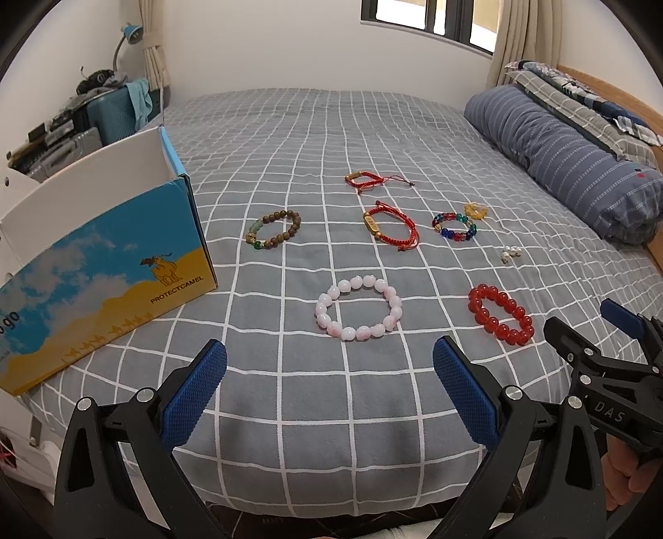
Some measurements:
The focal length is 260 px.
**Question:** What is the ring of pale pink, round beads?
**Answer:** A beaded bracelet

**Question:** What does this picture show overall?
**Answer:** Several bracelets and small trinkets are spread out on a bed with a checked grey sheet, beside an open printed box and in front of black gripper jaws with blue pads.

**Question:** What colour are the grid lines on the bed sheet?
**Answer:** White

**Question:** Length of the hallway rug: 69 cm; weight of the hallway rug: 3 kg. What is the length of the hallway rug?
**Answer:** 69 cm

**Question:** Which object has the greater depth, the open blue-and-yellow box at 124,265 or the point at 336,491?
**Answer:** the open blue-and-yellow box at 124,265

